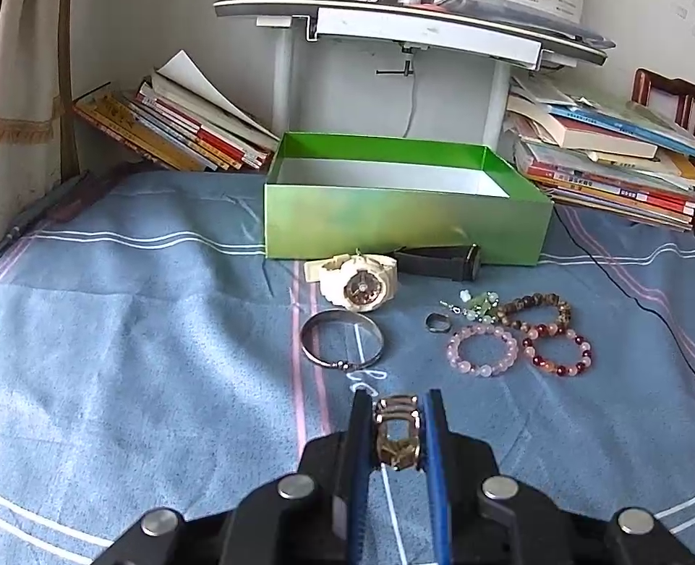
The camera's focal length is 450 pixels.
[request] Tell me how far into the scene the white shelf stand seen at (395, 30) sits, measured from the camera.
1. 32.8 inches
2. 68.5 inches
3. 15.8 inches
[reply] 3
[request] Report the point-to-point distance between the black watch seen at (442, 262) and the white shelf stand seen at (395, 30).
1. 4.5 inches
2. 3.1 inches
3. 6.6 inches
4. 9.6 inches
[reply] 4
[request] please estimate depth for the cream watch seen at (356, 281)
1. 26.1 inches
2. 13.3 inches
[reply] 2
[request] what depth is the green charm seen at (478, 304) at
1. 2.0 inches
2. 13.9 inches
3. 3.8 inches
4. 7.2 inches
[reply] 2
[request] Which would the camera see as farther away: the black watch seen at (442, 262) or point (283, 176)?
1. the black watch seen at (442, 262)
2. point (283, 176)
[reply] 2
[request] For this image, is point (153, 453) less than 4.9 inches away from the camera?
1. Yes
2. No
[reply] 2
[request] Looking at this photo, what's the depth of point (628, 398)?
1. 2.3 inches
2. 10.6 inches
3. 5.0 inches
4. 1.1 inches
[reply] 2
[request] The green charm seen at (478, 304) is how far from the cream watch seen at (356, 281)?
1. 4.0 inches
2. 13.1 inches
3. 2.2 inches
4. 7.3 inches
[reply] 1
